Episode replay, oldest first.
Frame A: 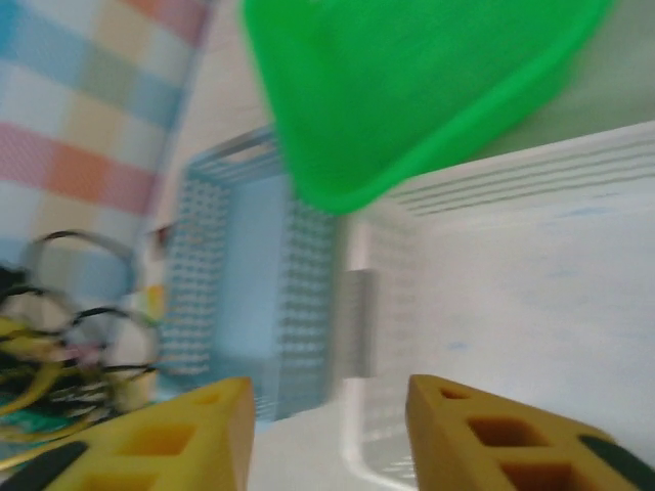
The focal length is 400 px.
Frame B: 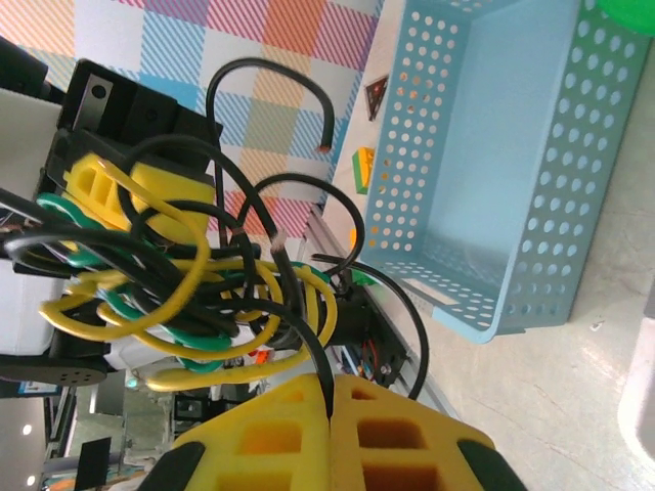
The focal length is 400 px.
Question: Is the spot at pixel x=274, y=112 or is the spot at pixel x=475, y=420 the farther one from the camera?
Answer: spot at pixel x=274, y=112

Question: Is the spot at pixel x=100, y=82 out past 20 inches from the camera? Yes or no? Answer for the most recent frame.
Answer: No.

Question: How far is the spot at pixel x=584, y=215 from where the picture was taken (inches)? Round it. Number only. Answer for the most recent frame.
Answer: 11

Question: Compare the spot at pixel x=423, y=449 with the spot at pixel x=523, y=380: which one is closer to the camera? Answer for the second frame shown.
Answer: spot at pixel x=423, y=449

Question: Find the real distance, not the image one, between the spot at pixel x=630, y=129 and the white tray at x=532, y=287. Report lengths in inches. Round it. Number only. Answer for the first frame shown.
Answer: 5

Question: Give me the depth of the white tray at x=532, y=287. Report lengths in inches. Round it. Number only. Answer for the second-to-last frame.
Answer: 12

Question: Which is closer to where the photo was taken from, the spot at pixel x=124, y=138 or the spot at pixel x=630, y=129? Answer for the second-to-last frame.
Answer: spot at pixel x=630, y=129

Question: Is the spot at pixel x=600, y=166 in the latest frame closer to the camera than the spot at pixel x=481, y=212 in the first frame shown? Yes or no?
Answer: Yes.

